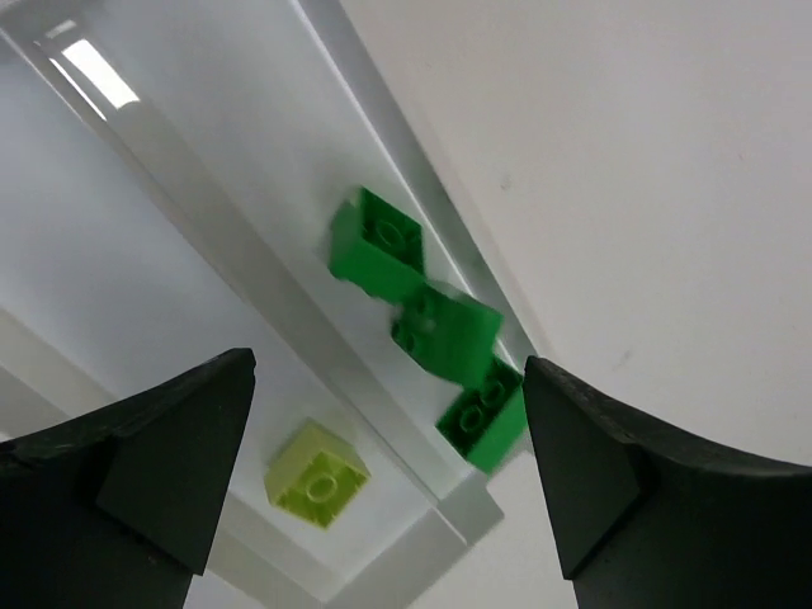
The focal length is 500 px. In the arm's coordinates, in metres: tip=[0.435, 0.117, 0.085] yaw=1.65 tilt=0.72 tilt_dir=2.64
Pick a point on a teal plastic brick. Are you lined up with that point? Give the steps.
Teal plastic brick: pixel (376, 253)
Where the gripper would land if it went straight down: (324, 306)
Error right in the picture ≈ 0.010 m
Error up in the picture ≈ 0.027 m
Picture right, in the arm's axes = (cos(yaw), sin(yaw)) = (cos(1.65), sin(1.65)) = (-0.079, 0.997)
Picture up, in the arm's axes = (-sin(yaw), cos(yaw)) = (-0.997, -0.079)
Move = error right * picture right + error up * picture up = 0.010 * (-0.079, 0.997) + 0.027 * (-0.997, -0.079) = (-0.028, 0.008) m
Goal = tip + move = (0.435, 0.117) + (-0.028, 0.008) = (0.407, 0.125) m
Length of the move = sqrt((-0.028)^2 + 0.008^2) = 0.029 m
Lined up (within 0.02 m)? 0.029 >= 0.02, so no
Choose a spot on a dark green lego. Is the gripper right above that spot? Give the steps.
Dark green lego: pixel (447, 330)
Where the gripper would land if it went straight down: (324, 306)
Error right in the picture ≈ 0.041 m
Error up in the picture ≈ -0.006 m
Picture right, in the arm's axes = (cos(yaw), sin(yaw)) = (cos(1.65), sin(1.65)) = (-0.079, 0.997)
Picture up, in the arm's axes = (-sin(yaw), cos(yaw)) = (-0.997, -0.079)
Move = error right * picture right + error up * picture up = 0.041 * (-0.079, 0.997) + (-0.006) * (-0.997, -0.079) = (0.003, 0.041) m
Goal = tip + move = (0.435, 0.117) + (0.003, 0.041) = (0.438, 0.158) m
Length of the move = sqrt(0.003^2 + 0.041^2) = 0.041 m
Lined up (within 0.02 m)? 0.041 >= 0.02, so no
